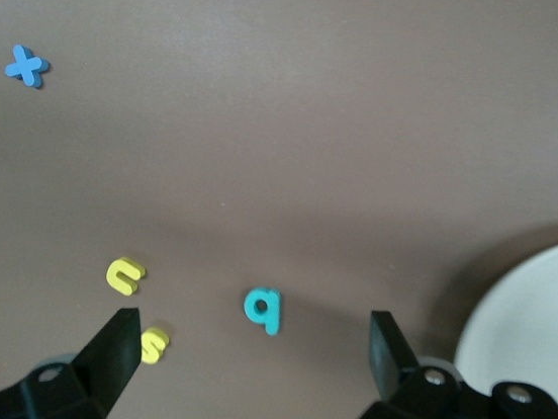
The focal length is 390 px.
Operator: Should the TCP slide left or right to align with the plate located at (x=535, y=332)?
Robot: Right.
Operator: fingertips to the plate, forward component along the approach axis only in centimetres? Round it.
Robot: 9 centimetres.
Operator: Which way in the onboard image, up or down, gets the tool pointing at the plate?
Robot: Down.
